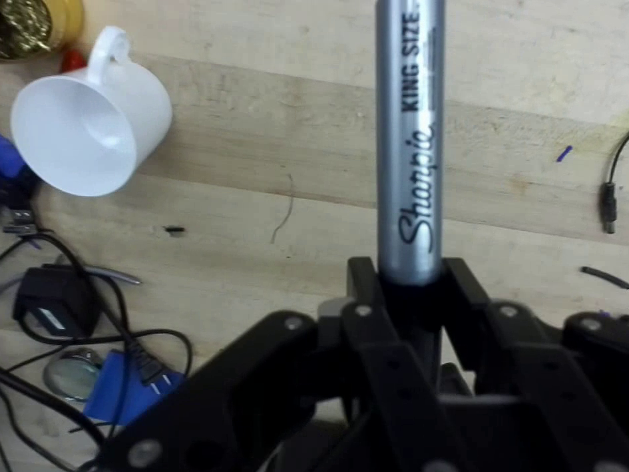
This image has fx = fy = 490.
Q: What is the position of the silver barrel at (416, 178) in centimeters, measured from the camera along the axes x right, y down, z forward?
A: (2.8, -1.8, 14.4)
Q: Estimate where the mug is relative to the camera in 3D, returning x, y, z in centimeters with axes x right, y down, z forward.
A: (-15.7, -8.6, 33.6)
